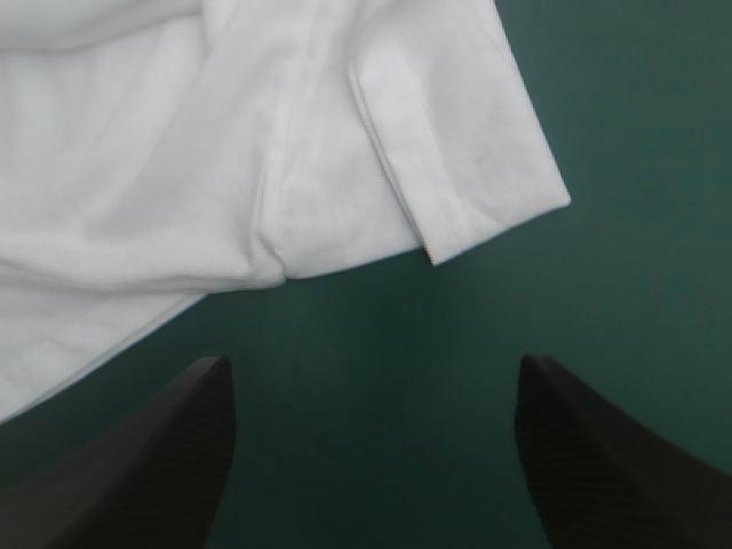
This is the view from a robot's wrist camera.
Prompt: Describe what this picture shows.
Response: A rumpled white cloth lies on a dark green surface, with two dark, blurry gripper fingers at the bottom of the view.

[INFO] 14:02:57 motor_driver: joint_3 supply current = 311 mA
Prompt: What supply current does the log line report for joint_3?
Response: 311 mA

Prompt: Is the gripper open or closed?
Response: The gripper is open.

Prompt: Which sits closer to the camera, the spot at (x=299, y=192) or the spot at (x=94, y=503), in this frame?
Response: the spot at (x=94, y=503)

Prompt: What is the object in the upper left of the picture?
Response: A piece of white fabric

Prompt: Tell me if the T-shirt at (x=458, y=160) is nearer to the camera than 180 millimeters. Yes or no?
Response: no

